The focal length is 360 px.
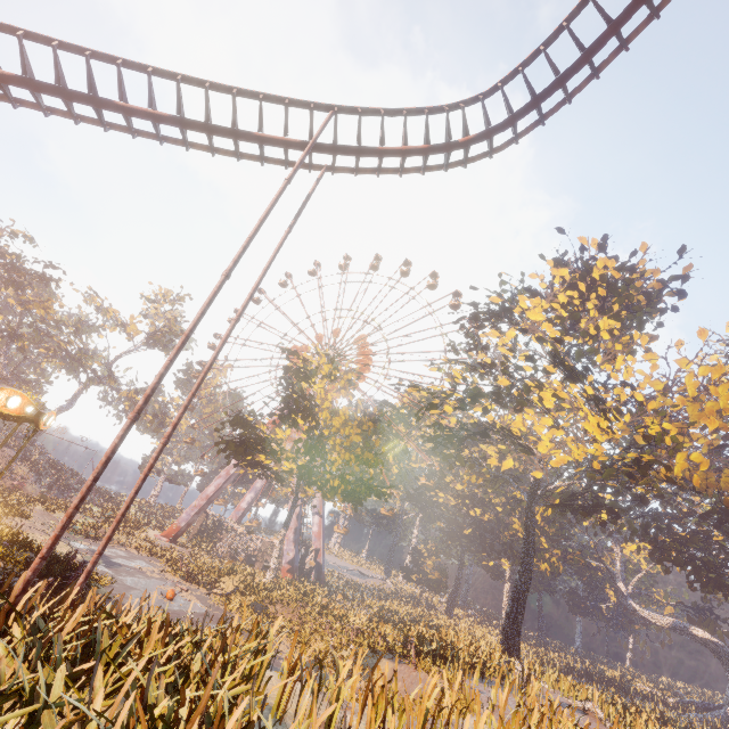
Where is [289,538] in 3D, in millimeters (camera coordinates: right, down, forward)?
(-7407, 17246, 36188)

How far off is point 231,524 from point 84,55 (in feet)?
138

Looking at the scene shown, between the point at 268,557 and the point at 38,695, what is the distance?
1531 inches

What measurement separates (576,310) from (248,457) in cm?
2902

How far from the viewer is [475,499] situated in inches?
2056

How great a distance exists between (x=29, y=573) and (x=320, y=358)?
26.0 metres

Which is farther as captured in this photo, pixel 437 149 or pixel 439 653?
pixel 439 653

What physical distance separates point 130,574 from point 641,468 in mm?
30798

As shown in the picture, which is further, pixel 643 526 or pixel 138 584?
pixel 643 526

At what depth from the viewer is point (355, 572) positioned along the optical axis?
64.8 metres

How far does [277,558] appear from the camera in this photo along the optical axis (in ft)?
89.3

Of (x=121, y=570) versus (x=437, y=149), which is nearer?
(x=437, y=149)

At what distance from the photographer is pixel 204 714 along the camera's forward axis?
4.04 meters

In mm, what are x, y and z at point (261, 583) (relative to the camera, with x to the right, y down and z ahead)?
(-6814, 14494, 24094)

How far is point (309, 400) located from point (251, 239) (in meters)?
23.9

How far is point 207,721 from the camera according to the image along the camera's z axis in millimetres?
4316

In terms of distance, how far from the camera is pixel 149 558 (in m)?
28.1

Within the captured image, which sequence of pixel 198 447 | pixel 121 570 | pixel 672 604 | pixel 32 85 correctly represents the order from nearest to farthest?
pixel 32 85
pixel 121 570
pixel 672 604
pixel 198 447

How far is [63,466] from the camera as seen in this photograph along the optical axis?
50.3 m

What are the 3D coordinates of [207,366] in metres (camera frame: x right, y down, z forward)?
(-4.41, 0.05, 10.27)

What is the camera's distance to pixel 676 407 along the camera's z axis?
19172 millimetres

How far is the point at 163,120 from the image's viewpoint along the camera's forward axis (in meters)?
12.4

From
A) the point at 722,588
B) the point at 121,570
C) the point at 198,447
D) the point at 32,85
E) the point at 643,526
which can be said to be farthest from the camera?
the point at 198,447
